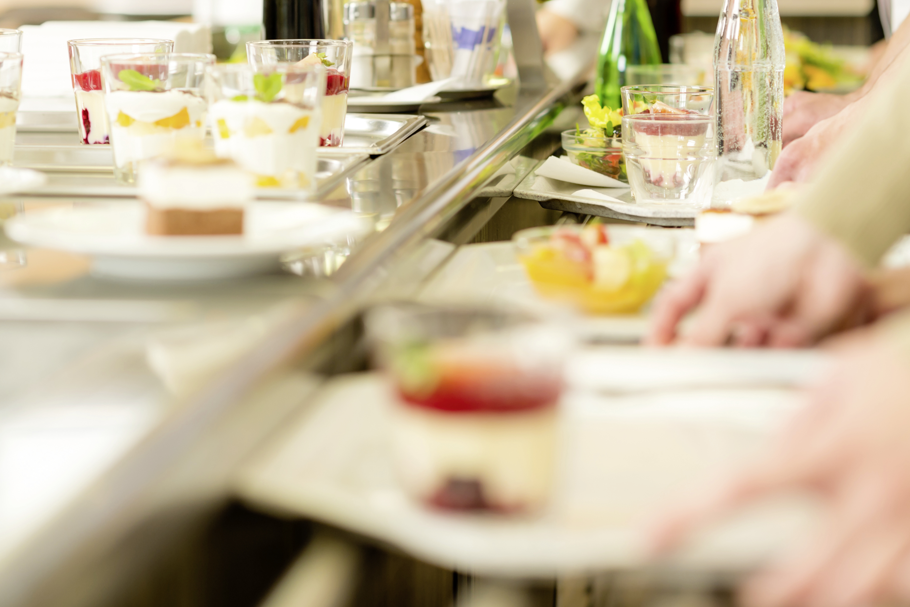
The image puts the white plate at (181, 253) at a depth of 106.4 cm.
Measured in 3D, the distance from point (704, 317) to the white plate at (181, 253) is 29.6 cm.
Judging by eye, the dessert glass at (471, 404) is 89.0 cm from the camera.
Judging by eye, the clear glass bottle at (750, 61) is 172.1 cm from the camera.
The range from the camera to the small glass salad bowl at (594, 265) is 118.6 cm.
